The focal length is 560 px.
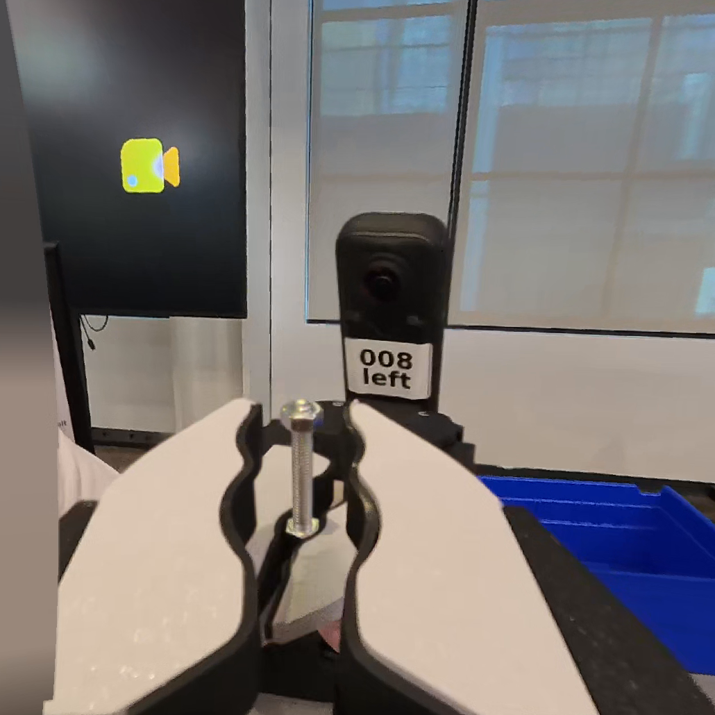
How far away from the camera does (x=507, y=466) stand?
3011 mm

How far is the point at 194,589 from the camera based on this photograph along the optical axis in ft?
0.234

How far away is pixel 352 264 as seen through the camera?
0.239 meters

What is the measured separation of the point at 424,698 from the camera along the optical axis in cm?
6.0

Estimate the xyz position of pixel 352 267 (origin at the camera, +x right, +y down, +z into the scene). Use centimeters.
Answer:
(-0.4, -3.3, 24.0)

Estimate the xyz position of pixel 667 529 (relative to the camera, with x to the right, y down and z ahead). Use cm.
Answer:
(34.7, 20.2, 64.6)

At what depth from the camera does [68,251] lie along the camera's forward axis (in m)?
1.690

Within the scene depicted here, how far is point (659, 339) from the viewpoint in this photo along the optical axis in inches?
113.70

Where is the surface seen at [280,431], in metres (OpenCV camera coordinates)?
(-0.034, 0.033, 0.230)

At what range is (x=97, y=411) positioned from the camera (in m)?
3.164

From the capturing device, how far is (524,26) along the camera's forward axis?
9.342ft

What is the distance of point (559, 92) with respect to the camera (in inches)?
113.09
